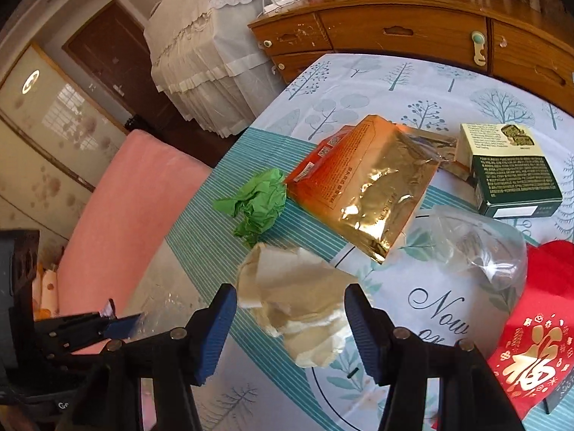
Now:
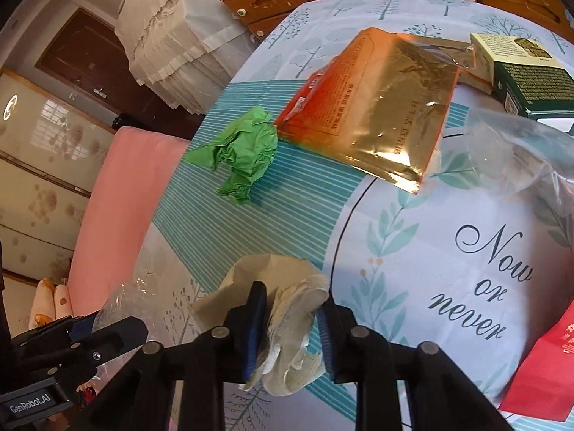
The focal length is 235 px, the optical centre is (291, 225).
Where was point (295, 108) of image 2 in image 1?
[304, 172]
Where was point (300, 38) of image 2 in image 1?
[318, 95]
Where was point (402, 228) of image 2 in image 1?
[369, 285]
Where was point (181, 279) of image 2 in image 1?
[189, 296]
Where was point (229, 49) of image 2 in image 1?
[250, 76]
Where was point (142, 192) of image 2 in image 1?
[149, 202]
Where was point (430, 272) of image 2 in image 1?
hidden
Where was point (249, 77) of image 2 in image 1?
[268, 126]
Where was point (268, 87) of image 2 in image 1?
[284, 143]
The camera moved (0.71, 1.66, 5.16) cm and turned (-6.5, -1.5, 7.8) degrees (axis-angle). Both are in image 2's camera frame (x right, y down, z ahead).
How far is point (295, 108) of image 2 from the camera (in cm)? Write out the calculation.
In image 1: (304, 172)
Lens distortion: too large to triangulate
Depth by eye: about 19.2 cm
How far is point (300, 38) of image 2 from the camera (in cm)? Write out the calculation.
In image 1: (318, 95)
Lens distortion: too large to triangulate
Depth by eye: about 24.4 cm
